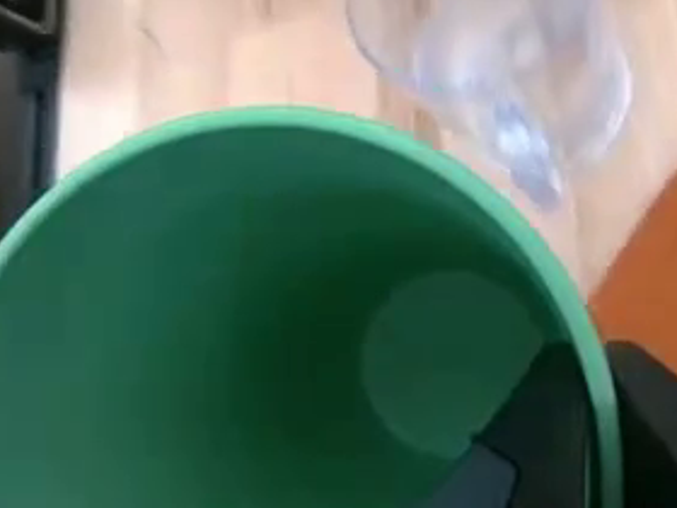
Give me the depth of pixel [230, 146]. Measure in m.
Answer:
Approximately 0.110 meters.
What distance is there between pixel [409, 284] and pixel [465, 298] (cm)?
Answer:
Approximately 1.2 centimeters.
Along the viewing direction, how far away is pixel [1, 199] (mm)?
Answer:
Approximately 734 millimeters.
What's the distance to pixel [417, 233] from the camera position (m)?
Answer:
Approximately 0.145 meters.
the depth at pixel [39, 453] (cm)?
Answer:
Approximately 12.0 centimeters.
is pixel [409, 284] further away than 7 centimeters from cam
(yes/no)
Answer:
Yes.
